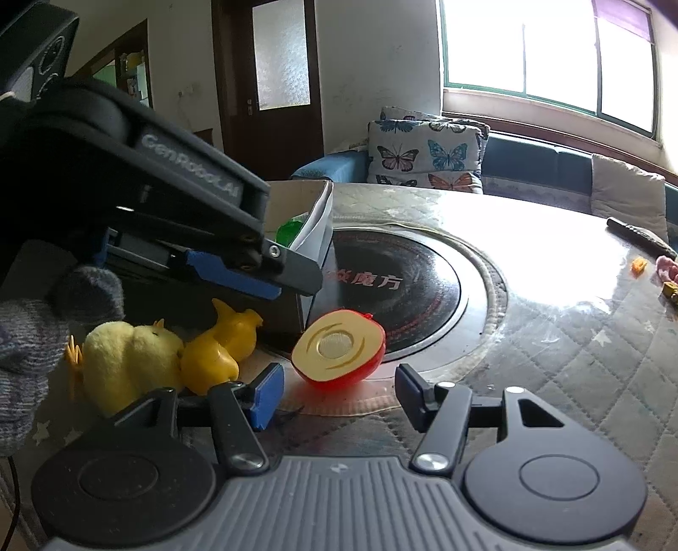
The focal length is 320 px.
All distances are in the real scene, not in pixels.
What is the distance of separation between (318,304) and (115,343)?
6.62 inches

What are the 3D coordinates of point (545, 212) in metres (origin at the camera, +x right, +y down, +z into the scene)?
(0.364, -0.143, 0.455)

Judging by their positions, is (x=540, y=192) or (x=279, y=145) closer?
(x=540, y=192)

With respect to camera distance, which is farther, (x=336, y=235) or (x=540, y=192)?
(x=540, y=192)

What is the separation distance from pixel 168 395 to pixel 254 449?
0.04m

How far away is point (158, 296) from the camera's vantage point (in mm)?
226

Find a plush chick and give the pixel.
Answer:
(127, 360)

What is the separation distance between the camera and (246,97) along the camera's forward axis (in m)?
2.11

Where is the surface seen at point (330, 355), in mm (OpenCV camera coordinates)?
(-5, 37, 183)

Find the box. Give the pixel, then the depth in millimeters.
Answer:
(316, 221), 250 millimeters

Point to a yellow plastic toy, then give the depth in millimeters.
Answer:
[220,343], 182 millimeters

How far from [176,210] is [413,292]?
0.759ft

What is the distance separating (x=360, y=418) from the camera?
170 millimetres

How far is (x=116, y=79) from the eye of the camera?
2066 millimetres

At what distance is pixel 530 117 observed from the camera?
177.4cm

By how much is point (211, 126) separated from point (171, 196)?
2590 millimetres

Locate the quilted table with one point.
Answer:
(572,360)

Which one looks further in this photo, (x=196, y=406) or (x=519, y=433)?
(x=196, y=406)

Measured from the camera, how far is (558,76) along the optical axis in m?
1.58

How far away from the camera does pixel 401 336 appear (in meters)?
0.23

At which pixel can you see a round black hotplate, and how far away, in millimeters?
[403,288], 286 millimeters

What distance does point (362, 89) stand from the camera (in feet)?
5.43
